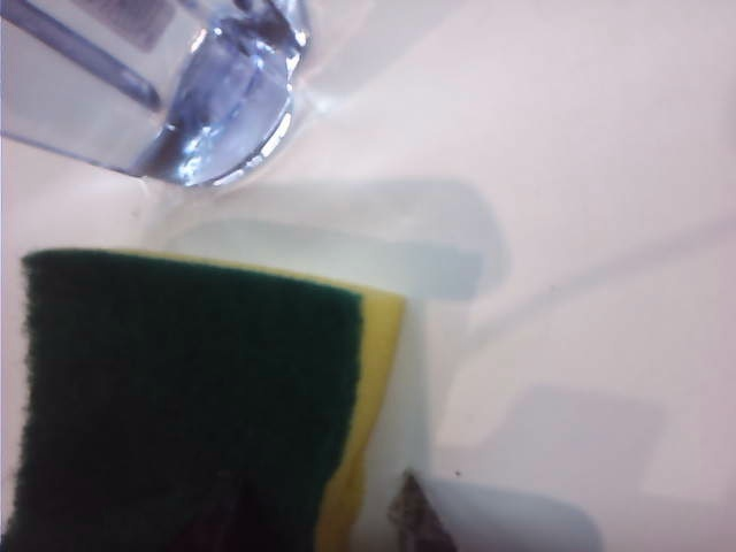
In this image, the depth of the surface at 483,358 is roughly 0.102m.
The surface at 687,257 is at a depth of 0.091m.
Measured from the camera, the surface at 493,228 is 0.103m away.
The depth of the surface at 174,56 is 0.089m.
